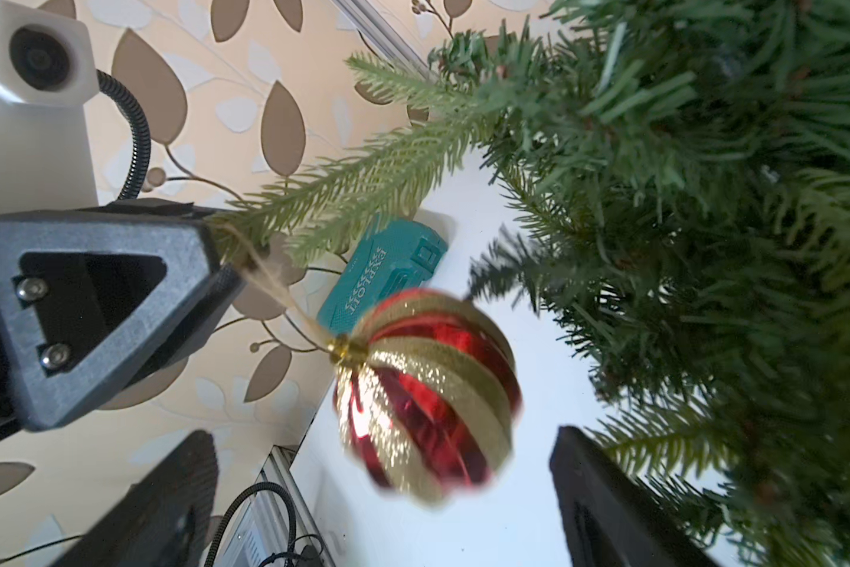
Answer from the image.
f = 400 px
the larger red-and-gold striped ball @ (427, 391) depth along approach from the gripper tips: 3.2 centimeters.
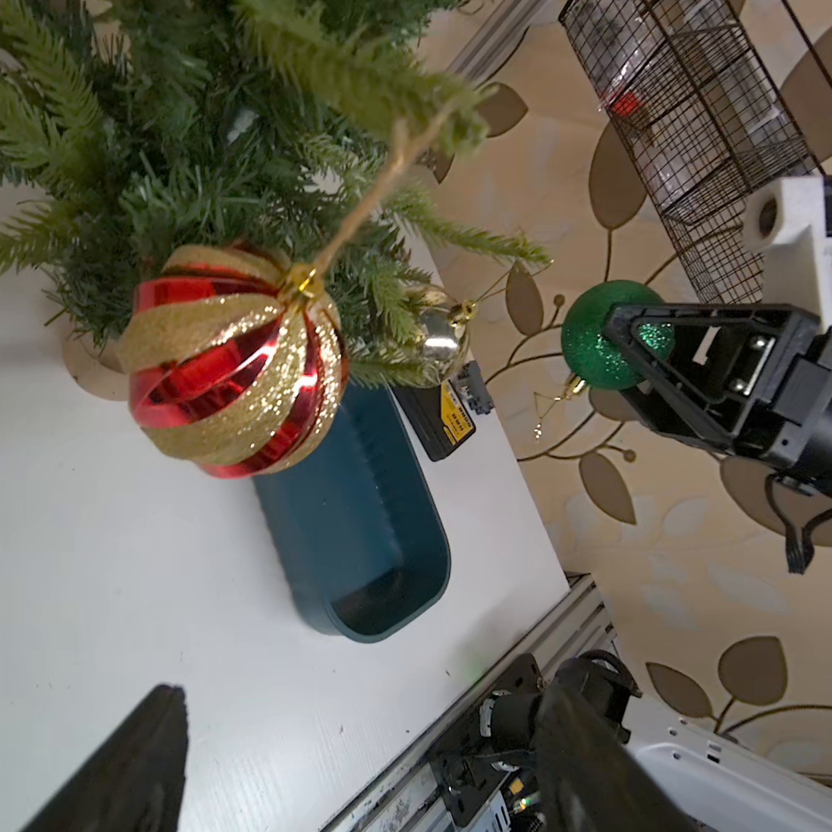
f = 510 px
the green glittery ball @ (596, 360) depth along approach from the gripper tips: 20.6 centimeters.
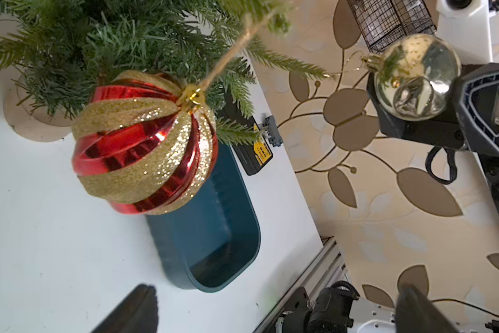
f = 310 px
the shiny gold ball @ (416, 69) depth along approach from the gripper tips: 14.7 centimeters.
